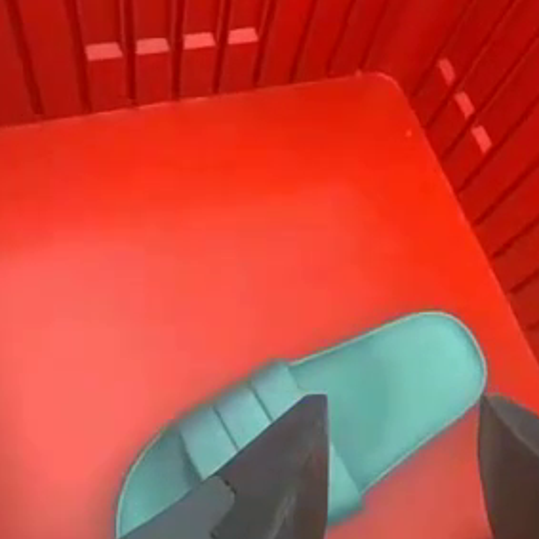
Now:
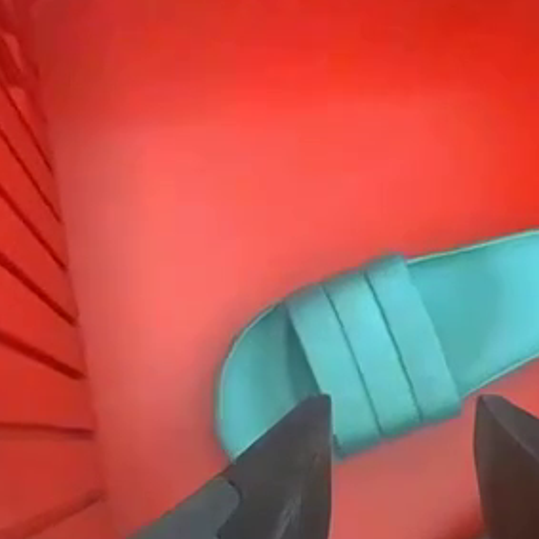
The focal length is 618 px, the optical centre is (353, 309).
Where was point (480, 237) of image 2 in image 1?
[365, 326]
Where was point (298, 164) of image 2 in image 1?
[175, 282]
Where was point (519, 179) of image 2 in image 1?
[394, 265]
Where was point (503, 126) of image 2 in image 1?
[372, 217]
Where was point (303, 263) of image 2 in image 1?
[192, 379]
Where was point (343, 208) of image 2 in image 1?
[226, 318]
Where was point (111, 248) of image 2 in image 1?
out of view
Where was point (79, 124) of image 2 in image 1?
out of view
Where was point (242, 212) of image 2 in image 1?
[123, 337]
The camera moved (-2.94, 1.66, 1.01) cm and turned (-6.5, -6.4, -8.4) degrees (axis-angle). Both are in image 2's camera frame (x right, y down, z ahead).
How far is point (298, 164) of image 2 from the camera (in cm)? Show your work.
Match in image 1: (175, 282)
Lens distortion: small
With the camera's turn undone = (175, 282) rotated by (6.5, 6.4, 8.4) degrees = (257, 192)
Disparity in x = 257 - 298 = -41 px
Pixels from centre = 257 - 353 = -96 px
Depth = (focal length * move right - pixels from centre * move ahead) / disparity = (618 * (-2.94) - (-96) * 1.01) / (-41) = (-1816.92 - (-96.96)) / (-41) = -1719.96 / (-41) = 42.0 cm
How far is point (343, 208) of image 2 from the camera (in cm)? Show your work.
Match in image 1: (226, 318)
Lens distortion: small
With the camera's turn undone = (226, 318) rotated by (6.5, 6.4, 8.4) degrees = (301, 235)
Disparity in x = 301 - 343 = -42 px
Pixels from centre = 301 - 353 = -52 px
Depth = (focal length * move right - pixels from centre * move ahead) / disparity = (618 * (-2.94) - (-52) * 1.01) / (-42) = (-1816.92 - (-52.52)) / (-42) = -1764.4 / (-42) = 42.0 cm
